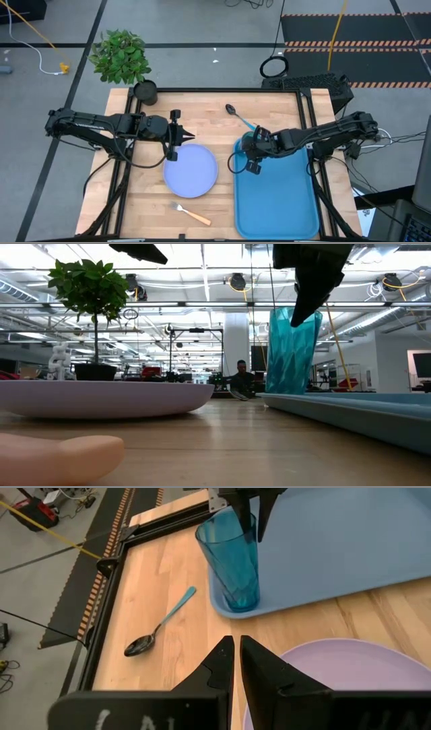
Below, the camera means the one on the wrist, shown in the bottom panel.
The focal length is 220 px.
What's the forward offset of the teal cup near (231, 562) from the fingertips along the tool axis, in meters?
It's 0.220 m.
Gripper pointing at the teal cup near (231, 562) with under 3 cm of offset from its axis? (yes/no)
Yes.
